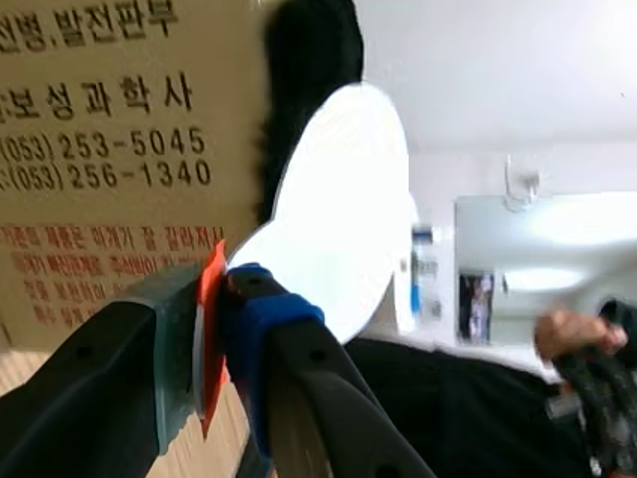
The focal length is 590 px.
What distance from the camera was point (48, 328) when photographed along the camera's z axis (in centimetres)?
17.3

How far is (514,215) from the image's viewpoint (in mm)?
2538

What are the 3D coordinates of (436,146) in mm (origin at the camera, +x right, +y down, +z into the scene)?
(484, -380, 2503)

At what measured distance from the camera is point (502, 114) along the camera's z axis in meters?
2.196

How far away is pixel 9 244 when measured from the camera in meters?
0.159

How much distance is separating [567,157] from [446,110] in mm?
577

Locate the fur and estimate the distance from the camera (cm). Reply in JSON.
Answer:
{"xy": [310, 50], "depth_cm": 12.4}

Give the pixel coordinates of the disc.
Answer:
[347,208]

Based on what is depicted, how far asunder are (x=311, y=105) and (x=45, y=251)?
8.6cm

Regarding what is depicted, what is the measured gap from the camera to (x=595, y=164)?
7.814 ft

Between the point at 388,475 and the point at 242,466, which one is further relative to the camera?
the point at 242,466

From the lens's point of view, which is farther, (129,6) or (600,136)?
(600,136)

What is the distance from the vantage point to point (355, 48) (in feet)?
0.482

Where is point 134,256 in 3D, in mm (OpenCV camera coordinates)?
(-48, 5, 151)

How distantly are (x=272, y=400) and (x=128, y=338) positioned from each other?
0.085 ft

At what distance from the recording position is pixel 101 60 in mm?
126

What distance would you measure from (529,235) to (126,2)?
260.8cm

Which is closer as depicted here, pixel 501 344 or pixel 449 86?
pixel 449 86

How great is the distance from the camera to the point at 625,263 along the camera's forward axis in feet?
8.281
